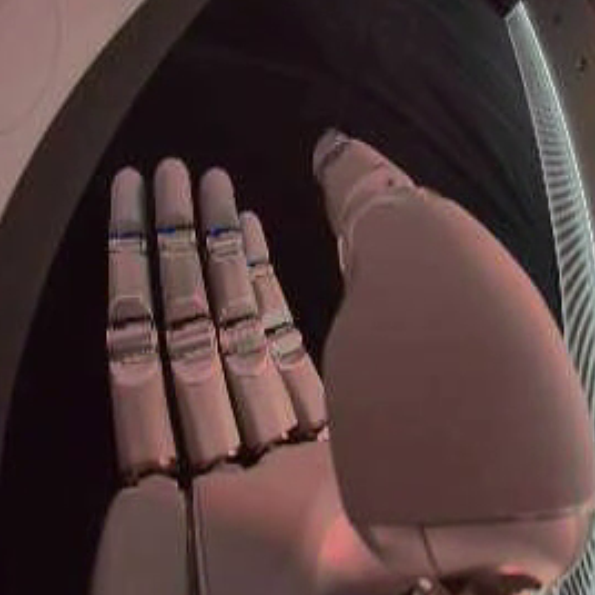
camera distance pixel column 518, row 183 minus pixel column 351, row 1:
0.30 m
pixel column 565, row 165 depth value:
1.33 m
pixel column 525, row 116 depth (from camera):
1.51 m
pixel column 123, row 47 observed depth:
0.20 m
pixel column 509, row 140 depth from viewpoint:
1.30 m
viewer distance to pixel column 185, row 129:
0.63 m
